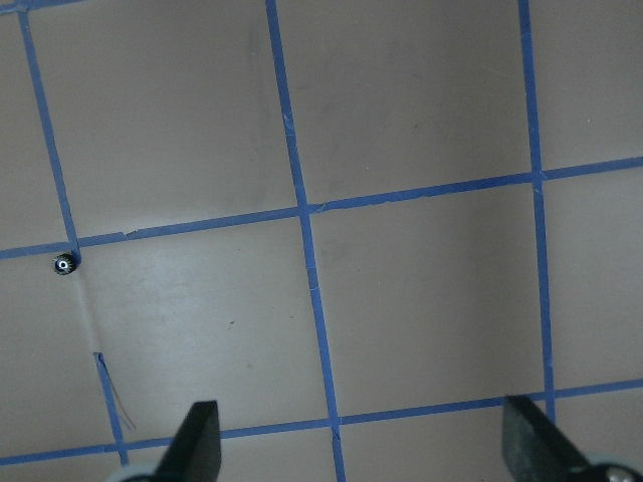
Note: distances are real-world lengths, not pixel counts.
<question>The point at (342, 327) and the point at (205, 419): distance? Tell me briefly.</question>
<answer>Approximately 0.377 m.</answer>
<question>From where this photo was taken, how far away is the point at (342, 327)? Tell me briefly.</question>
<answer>0.503 m, roughly.</answer>
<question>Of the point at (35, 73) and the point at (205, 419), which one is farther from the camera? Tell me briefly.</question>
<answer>Farther: the point at (35, 73)</answer>
